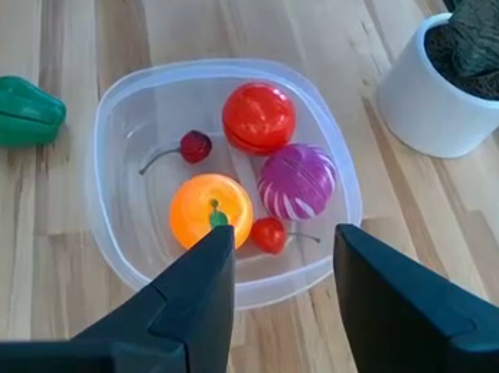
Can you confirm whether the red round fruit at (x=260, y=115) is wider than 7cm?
No
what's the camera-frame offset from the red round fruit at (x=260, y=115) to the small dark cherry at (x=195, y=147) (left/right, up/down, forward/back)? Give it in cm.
Left: 4.7cm, down: 2.1cm, forward: 2.1cm
